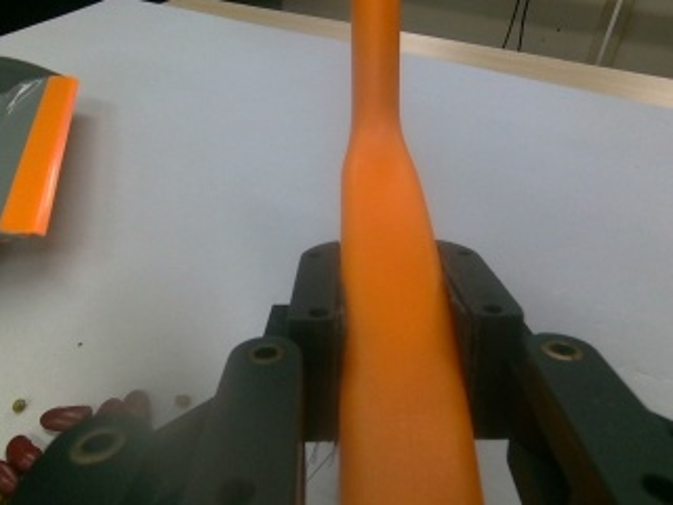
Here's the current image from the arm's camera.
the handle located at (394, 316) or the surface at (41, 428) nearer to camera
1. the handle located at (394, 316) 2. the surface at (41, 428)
1
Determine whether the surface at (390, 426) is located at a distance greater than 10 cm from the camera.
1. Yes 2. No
2
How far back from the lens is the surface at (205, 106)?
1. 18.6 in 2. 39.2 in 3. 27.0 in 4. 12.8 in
4
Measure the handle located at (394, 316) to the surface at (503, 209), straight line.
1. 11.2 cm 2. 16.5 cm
2
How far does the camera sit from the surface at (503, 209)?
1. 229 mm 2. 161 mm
1
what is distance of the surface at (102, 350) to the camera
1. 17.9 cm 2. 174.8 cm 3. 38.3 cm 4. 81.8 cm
1
